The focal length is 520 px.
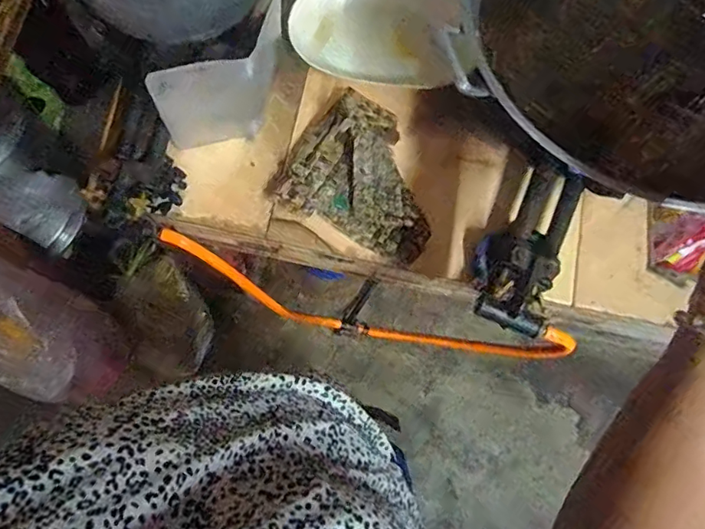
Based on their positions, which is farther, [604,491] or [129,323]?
[129,323]

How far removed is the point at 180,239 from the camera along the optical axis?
64.7 cm

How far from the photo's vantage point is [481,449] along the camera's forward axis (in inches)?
55.08

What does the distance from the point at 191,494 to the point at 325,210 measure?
42.3 centimetres

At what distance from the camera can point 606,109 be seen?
0.575 m

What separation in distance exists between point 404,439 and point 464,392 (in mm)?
223

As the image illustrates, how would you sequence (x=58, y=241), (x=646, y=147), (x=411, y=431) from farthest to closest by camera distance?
(x=411, y=431), (x=58, y=241), (x=646, y=147)

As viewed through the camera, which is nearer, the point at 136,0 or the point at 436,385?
the point at 136,0

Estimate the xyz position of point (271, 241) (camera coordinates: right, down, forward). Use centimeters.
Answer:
(-11.0, -3.2, 69.3)

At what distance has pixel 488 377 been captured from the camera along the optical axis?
145.1cm

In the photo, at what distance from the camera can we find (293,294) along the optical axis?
1.414m

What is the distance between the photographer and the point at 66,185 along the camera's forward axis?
0.900m

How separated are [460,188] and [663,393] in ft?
1.322

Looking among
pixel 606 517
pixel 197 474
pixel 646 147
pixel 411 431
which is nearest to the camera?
pixel 197 474

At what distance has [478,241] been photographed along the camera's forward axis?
0.679 metres

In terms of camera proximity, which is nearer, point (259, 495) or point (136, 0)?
point (259, 495)

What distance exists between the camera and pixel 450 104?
28.80 inches

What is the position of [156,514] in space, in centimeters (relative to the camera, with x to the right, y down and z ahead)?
(-10.4, 13.2, 26.6)

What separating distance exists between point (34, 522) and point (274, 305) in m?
0.594

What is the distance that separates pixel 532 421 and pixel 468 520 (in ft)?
0.990

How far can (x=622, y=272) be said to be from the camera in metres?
0.689

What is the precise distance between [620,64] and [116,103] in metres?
0.627

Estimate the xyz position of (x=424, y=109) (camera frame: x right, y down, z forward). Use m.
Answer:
(0.100, -0.217, 0.733)
